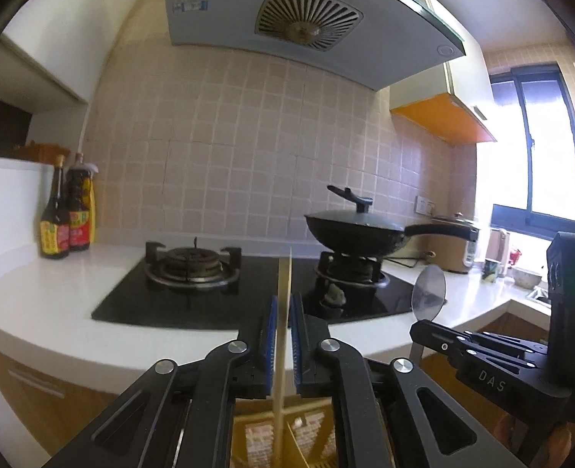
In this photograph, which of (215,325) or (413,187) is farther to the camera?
(413,187)

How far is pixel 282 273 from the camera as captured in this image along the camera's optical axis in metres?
0.137

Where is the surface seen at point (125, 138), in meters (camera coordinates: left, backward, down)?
(0.543, -0.605, -0.327)

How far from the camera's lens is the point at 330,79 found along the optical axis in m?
0.803

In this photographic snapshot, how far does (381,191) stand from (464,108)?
549 millimetres

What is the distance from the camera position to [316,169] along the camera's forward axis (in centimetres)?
84.3

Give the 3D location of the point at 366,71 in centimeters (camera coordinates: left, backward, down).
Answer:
(-32.0, -75.1, -66.3)

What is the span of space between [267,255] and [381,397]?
0.741m

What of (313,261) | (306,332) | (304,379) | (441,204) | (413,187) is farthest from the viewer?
(441,204)

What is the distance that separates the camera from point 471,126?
30.24 inches

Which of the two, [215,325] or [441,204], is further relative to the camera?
[441,204]

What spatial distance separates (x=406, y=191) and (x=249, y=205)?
0.738 m

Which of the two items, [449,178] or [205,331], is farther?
[449,178]

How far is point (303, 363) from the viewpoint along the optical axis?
7.2cm

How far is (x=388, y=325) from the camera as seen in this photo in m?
0.359

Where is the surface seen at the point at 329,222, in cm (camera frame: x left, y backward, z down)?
(-9.6, -53.6, -2.8)

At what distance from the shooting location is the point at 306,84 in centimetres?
77.7

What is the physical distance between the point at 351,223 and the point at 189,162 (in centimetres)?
54.2

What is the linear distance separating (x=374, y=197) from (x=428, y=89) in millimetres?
537

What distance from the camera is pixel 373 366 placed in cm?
7.0

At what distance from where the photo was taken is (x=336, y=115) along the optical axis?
0.837 m

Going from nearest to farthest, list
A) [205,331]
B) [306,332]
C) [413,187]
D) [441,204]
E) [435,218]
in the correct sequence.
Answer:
1. [306,332]
2. [205,331]
3. [435,218]
4. [413,187]
5. [441,204]

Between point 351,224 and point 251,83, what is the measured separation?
62.5 centimetres
